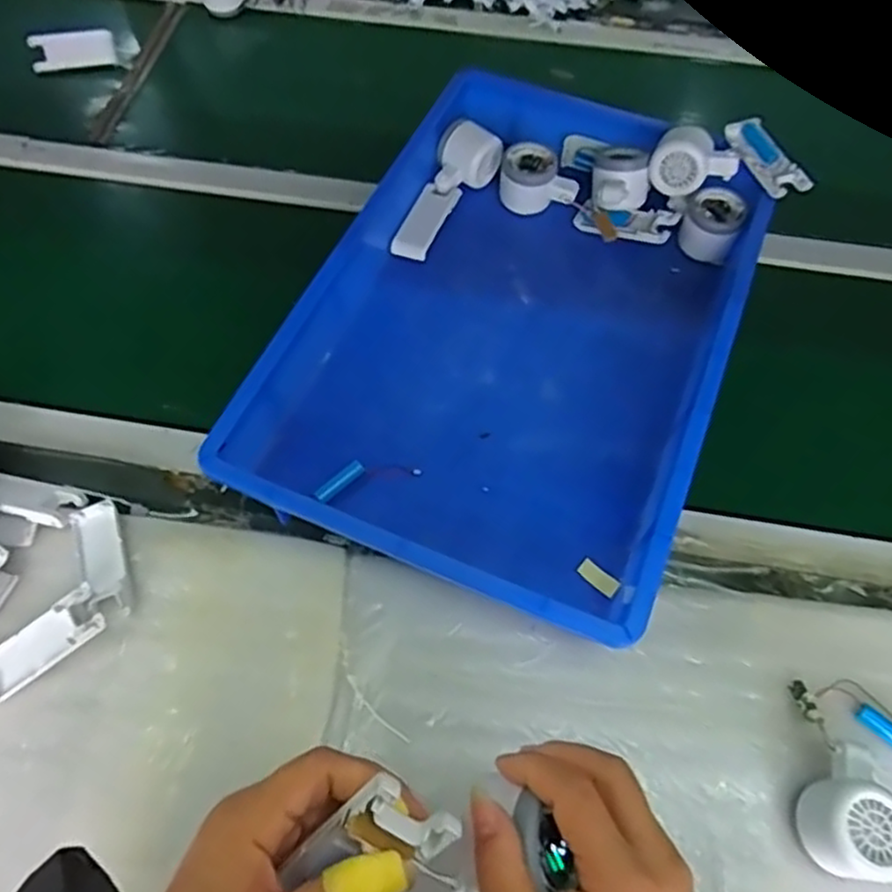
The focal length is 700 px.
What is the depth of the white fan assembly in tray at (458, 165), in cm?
74.7
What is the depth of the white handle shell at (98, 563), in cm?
58.1
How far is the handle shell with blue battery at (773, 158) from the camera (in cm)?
70.6
